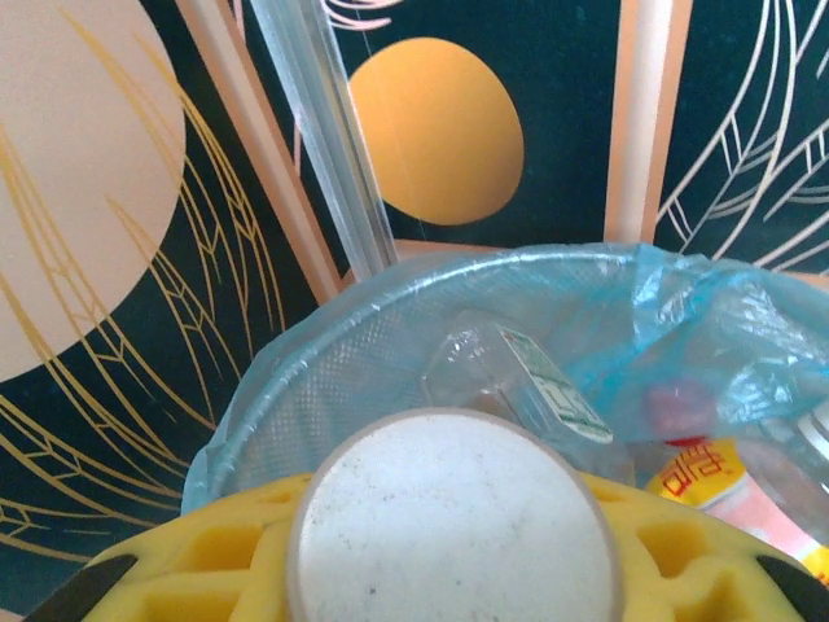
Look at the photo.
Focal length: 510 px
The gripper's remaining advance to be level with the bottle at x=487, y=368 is 13.9 centimetres.
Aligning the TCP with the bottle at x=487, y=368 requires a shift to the right.
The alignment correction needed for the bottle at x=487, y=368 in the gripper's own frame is 3.4 centimetres to the right and 6.0 centimetres down.
